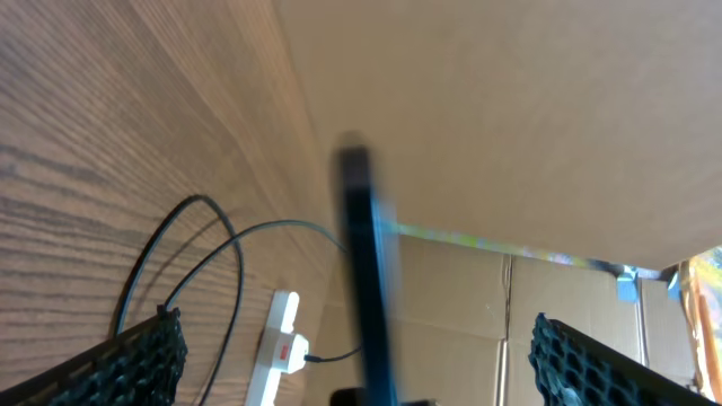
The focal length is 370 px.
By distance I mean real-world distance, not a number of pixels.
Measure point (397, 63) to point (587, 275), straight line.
Roughly 787 millimeters.
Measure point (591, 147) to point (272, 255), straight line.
Roughly 470 millimeters.
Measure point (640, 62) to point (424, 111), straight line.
Roughly 245 millimeters.
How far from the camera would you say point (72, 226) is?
Maybe 195 millimeters.
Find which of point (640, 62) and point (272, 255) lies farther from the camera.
I think point (272, 255).
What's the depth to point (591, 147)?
Close to 514 millimeters.
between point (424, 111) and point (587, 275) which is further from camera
Point (587, 275) is the farther one.
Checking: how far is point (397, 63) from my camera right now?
Close to 441 millimeters.
